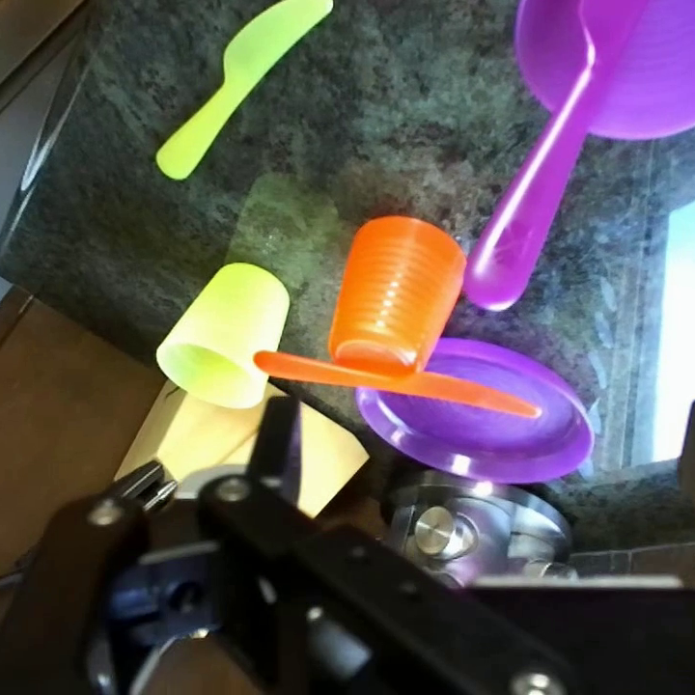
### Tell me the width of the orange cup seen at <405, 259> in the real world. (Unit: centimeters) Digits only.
6.7

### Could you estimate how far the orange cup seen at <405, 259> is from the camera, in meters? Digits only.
0.413

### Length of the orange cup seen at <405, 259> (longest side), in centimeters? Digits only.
9.5

